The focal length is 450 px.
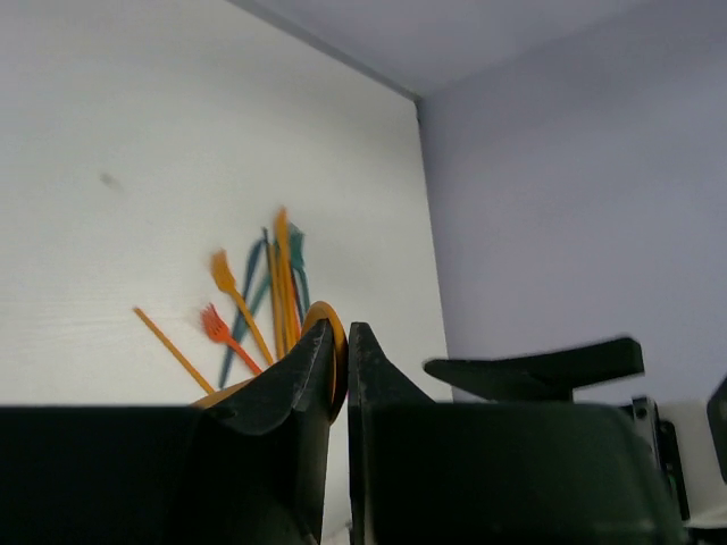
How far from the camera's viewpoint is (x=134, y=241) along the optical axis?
0.426 metres

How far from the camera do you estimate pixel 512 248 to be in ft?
2.771

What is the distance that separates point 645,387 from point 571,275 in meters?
0.215

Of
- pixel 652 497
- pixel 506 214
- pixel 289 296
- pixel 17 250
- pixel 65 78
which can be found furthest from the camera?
pixel 506 214

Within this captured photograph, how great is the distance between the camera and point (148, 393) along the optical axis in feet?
1.367

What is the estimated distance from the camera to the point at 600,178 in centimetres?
75.0

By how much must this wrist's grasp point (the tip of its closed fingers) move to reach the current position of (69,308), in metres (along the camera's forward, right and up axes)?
(0.226, -0.241, -0.008)

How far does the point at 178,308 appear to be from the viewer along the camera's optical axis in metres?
0.453

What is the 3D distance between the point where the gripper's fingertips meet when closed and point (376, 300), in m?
0.572

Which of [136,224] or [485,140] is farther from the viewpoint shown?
[485,140]

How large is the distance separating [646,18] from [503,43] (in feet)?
0.718

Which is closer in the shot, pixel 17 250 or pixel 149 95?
pixel 17 250

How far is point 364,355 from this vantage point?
108 mm

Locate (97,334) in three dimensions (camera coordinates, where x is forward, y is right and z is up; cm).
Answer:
(38.9, -23.2, -4.9)

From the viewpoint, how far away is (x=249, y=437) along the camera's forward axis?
5.0 cm

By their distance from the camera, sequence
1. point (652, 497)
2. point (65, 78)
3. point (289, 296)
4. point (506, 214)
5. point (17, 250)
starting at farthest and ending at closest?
1. point (506, 214)
2. point (289, 296)
3. point (65, 78)
4. point (17, 250)
5. point (652, 497)

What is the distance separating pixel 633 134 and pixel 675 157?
0.073 m

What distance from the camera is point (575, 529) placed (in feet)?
0.094

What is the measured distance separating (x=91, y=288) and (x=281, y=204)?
259mm

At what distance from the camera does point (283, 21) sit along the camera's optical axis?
2.119ft

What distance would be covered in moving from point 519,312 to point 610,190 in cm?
26.4

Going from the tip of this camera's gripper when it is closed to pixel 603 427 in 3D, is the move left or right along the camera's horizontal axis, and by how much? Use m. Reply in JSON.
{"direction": "right", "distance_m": 0.024}

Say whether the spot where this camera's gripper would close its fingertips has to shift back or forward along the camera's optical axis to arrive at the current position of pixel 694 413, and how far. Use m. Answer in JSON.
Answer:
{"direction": "forward", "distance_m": 0.080}

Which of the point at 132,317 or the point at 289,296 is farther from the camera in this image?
the point at 289,296

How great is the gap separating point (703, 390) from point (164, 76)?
0.851m

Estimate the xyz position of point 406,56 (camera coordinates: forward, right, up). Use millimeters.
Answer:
(793, 84, 401)

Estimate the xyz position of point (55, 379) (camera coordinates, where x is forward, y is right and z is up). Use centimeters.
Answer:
(35.9, -24.9, -8.2)
